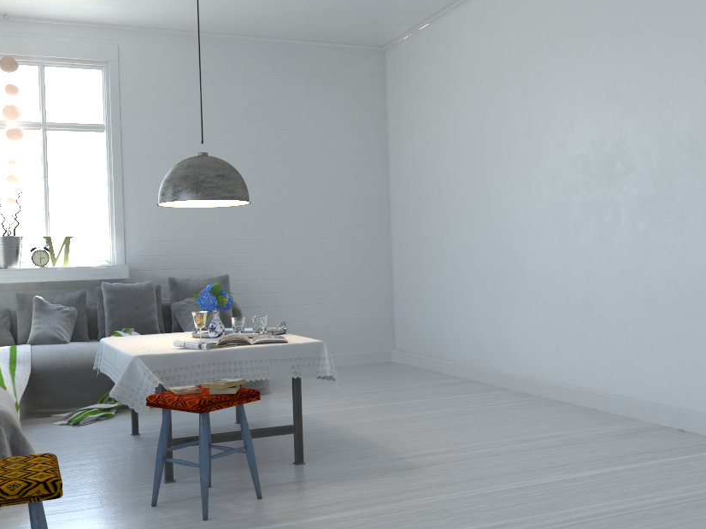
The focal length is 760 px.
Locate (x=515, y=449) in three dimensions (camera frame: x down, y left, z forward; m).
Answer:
(1.13, -0.99, 4.68)

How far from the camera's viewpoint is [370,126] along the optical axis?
29.0 ft

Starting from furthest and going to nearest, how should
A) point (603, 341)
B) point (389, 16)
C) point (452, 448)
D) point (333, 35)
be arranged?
point (333, 35) → point (389, 16) → point (603, 341) → point (452, 448)

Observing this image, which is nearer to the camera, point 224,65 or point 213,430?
point 213,430

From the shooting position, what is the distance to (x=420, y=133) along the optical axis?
8192mm

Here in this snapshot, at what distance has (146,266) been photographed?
7781 millimetres

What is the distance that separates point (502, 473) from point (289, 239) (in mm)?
4722

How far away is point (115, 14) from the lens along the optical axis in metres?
7.34

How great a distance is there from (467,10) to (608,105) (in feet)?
7.23

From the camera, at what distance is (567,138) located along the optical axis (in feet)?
19.9

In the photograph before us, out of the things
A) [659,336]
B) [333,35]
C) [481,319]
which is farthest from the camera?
[333,35]

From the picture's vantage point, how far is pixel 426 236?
26.8 feet

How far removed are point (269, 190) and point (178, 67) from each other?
1.61 m

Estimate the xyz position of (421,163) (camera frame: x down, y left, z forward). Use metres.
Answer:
(-1.09, -0.74, 8.19)

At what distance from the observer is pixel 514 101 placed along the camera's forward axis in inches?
263

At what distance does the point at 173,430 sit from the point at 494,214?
345 cm

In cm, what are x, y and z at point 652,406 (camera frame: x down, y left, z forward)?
(98, -207, 533)

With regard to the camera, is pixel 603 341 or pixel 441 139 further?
pixel 441 139

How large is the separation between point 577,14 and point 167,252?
179 inches

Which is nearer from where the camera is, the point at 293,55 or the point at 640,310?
the point at 640,310

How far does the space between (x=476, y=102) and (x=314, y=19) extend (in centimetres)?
192

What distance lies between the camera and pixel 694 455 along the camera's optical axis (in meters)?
4.45

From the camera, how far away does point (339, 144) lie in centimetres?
869
